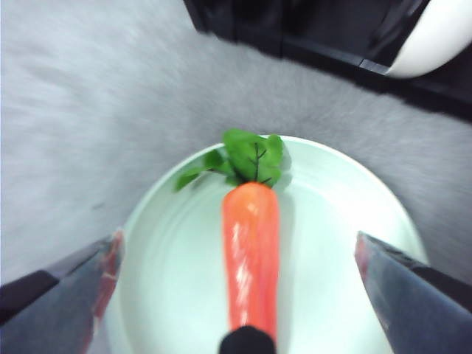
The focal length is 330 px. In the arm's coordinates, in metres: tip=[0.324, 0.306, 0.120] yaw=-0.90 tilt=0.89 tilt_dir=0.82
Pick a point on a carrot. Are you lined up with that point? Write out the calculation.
Carrot: at (251, 258)
Spot straight below the gripper: (263, 279)
Error right in the image ≈ -0.006 m
Error up in the image ≈ 0.011 m
Image right, in the arm's axes = (cos(yaw), sin(yaw)) = (cos(-0.90), sin(-0.90)) = (0.622, -0.783)
Image up, in the arm's axes = (-sin(yaw), cos(yaw)) = (0.783, 0.622)
Move = error right × image right + error up × image up = -0.006 × (0.622, -0.783) + 0.011 × (0.783, 0.622) = (0.005, 0.012) m
New position = tip + move = (0.324, 0.306) + (0.005, 0.012) = (0.329, 0.318) m
Length of the move = √(0.005² + 0.012²) = 0.013 m
Lined up (within 0.02 m)? 0.013 < 0.02, so yes
